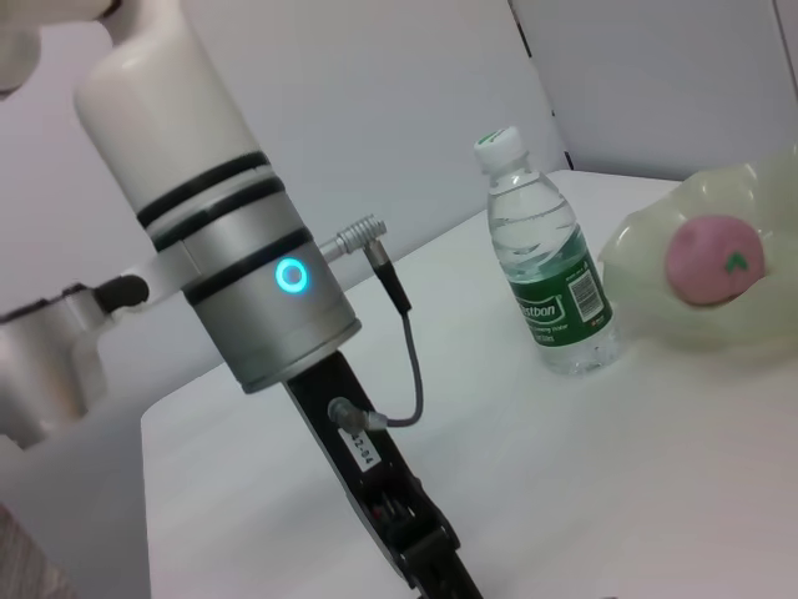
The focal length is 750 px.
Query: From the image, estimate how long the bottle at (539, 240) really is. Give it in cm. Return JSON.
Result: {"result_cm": 18.0}
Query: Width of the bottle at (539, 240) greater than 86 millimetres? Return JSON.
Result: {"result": false}
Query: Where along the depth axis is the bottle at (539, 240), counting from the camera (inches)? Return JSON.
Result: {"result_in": 19.6}
